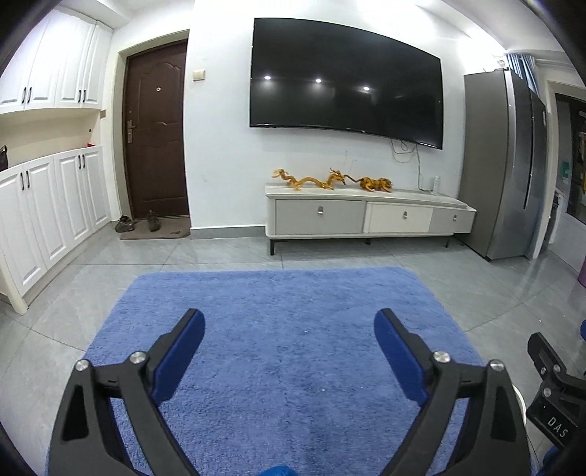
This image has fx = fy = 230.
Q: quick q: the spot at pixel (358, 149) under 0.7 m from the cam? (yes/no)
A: no
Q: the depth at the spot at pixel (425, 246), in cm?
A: about 166.2 cm
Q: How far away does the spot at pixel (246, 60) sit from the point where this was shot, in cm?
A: about 114.2 cm
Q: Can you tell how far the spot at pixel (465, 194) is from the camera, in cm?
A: about 163.5 cm
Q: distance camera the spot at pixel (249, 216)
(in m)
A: about 1.660 m
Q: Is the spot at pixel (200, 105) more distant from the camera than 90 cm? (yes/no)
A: yes
